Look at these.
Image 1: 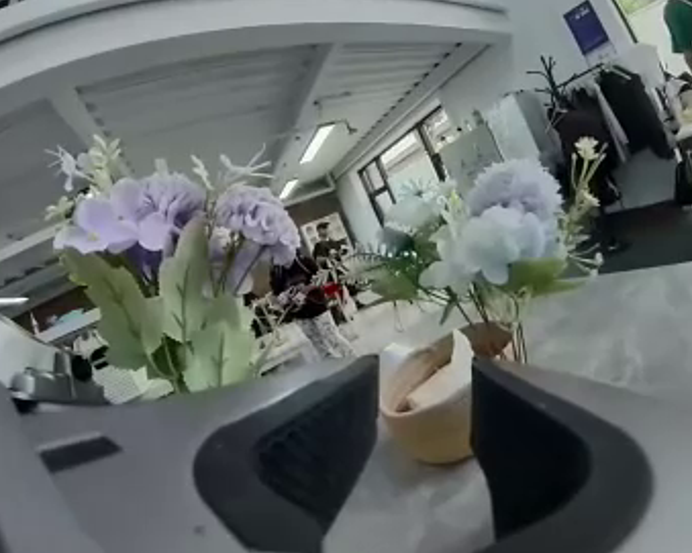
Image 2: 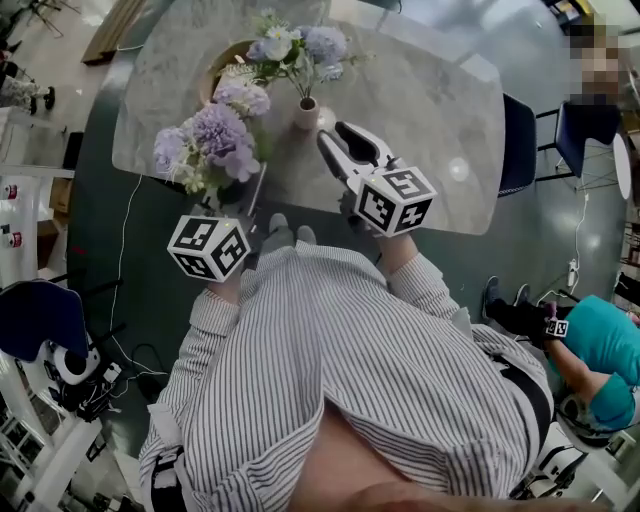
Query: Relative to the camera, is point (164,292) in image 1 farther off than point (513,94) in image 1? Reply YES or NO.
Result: NO
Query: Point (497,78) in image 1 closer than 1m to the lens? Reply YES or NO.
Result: NO
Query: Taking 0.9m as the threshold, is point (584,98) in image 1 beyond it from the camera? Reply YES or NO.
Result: YES
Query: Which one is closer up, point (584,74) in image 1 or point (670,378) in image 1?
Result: Point (670,378) in image 1
